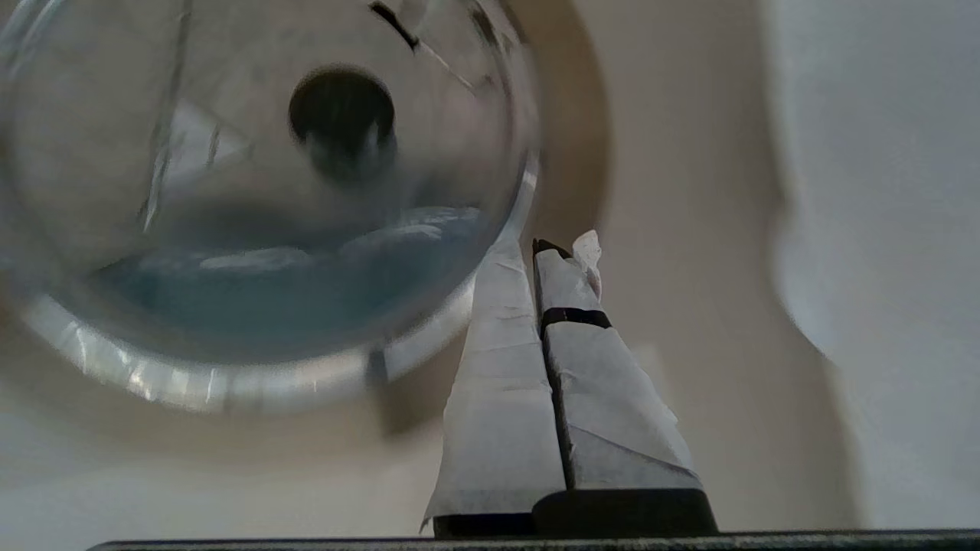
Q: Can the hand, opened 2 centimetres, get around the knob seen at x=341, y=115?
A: No.
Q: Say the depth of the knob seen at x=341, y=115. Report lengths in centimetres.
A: Approx. 23.1 centimetres.
